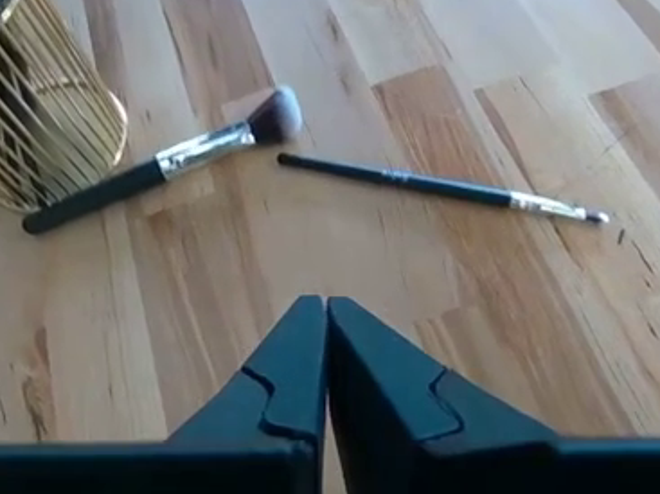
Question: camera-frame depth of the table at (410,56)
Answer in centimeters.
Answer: The table at (410,56) sits about 29 cm away.

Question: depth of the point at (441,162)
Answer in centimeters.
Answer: The point at (441,162) sits about 27 cm away.

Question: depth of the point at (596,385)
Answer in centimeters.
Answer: The point at (596,385) sits about 23 cm away.

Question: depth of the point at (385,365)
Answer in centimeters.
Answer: The point at (385,365) sits about 8 cm away.

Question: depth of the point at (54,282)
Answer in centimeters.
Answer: The point at (54,282) sits about 25 cm away.

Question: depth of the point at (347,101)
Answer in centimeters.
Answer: The point at (347,101) sits about 29 cm away.

